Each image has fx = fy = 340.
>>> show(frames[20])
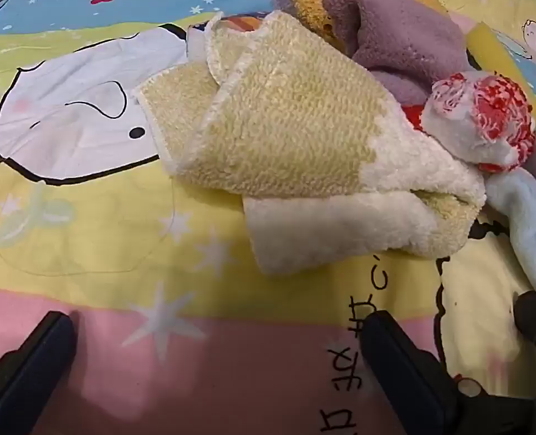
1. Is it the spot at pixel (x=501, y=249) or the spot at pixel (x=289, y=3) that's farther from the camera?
The spot at pixel (x=289, y=3).
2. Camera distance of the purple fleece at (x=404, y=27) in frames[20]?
137 mm.
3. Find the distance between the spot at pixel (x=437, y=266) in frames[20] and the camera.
132 mm.
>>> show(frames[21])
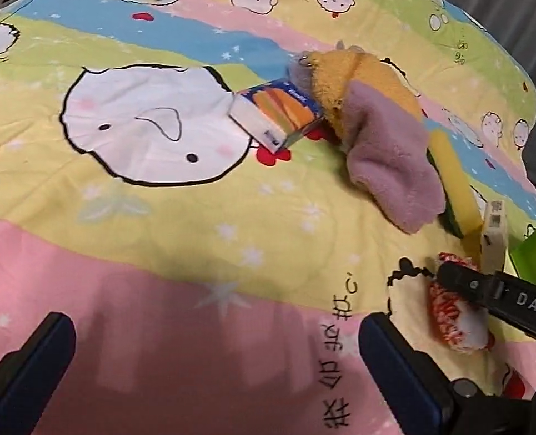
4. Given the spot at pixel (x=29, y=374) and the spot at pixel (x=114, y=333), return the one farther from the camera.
The spot at pixel (x=114, y=333).
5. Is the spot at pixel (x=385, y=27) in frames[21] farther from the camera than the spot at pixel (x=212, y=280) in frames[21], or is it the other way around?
The spot at pixel (x=385, y=27) in frames[21].
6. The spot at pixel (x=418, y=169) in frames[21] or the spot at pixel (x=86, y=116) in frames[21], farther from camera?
The spot at pixel (x=418, y=169) in frames[21].
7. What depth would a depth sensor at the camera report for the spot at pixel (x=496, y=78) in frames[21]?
601 mm.
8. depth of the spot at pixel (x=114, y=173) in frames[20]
142 mm.
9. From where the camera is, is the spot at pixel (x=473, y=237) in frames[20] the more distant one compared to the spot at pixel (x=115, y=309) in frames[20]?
Yep.
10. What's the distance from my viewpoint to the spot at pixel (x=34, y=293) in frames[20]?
102 mm.
